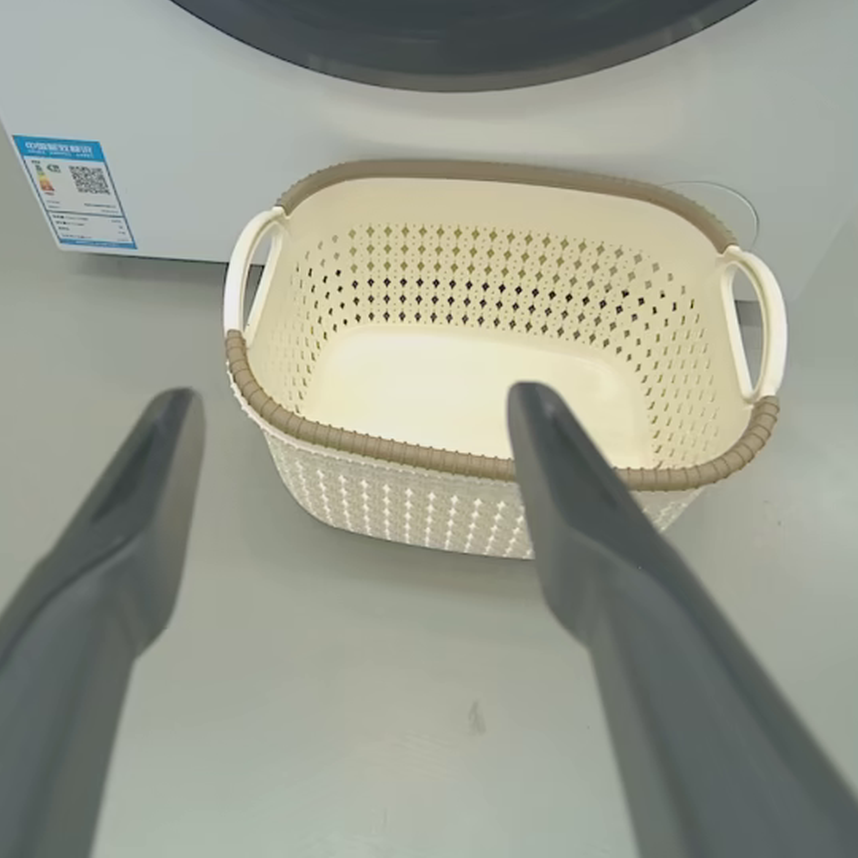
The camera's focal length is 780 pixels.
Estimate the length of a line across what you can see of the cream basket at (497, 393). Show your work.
Real size ~ 24.0 cm
Edge pixels: (481, 554), (520, 167)
Size in the image = sqrt((520 - 481)**2 + (554 - 167)**2) = 389 px
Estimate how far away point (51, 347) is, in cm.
59.0
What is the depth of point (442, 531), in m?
0.43
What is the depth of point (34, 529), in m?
0.49
